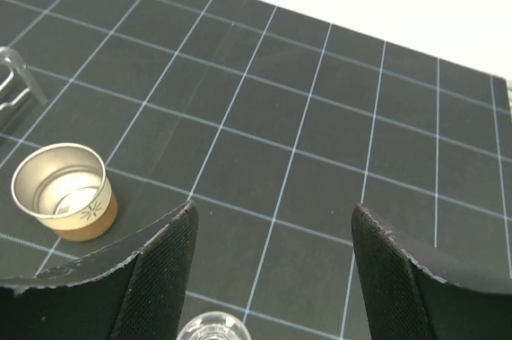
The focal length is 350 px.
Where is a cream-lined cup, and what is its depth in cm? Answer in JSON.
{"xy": [60, 183], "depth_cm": 36.5}
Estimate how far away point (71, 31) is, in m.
0.519
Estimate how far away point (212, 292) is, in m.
0.370
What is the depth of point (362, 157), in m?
0.498
